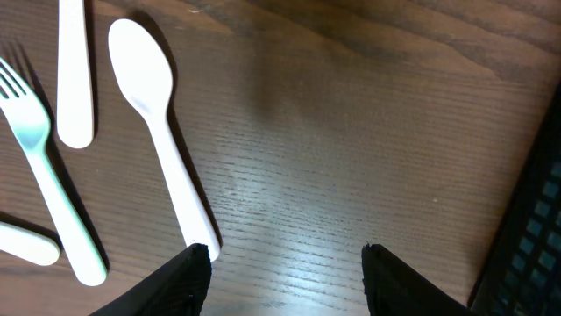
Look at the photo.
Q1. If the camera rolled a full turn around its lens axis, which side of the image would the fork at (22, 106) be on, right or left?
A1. left

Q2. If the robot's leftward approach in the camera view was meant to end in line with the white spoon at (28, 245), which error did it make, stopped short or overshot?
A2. stopped short

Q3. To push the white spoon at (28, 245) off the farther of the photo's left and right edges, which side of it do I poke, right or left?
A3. left

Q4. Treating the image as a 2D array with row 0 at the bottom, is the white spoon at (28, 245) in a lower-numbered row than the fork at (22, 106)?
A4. yes

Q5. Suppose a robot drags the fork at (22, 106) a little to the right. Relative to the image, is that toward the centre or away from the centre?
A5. toward the centre

